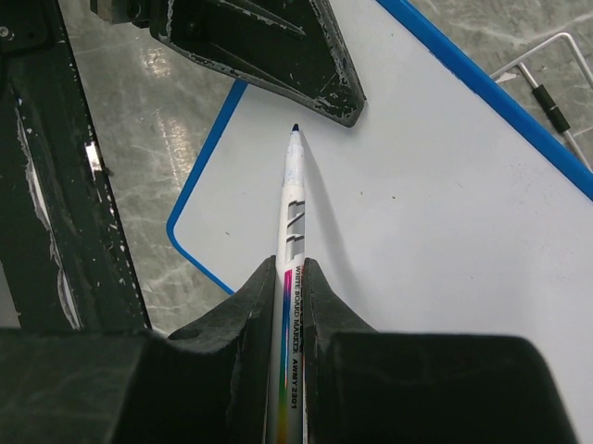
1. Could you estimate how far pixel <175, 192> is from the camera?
0.361 m
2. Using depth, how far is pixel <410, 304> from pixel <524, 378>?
0.184 m
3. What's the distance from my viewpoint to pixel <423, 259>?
0.189 m
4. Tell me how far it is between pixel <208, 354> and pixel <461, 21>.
0.432 m
